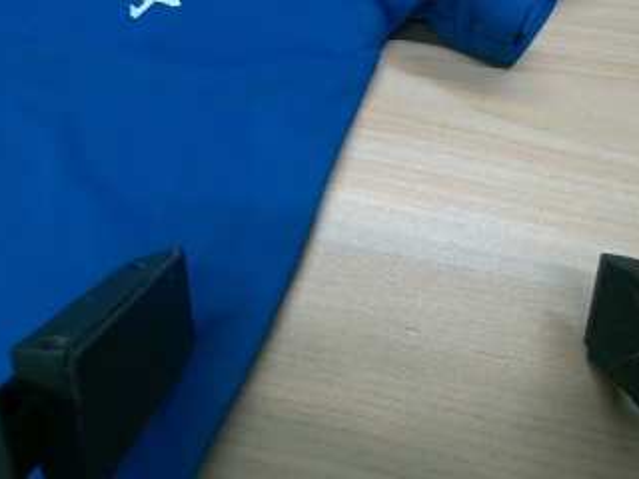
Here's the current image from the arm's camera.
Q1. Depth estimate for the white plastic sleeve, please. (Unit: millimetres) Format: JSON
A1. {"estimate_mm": null}

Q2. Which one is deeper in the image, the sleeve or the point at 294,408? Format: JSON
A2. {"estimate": "sleeve"}

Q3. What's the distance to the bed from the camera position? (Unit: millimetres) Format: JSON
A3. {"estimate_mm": null}

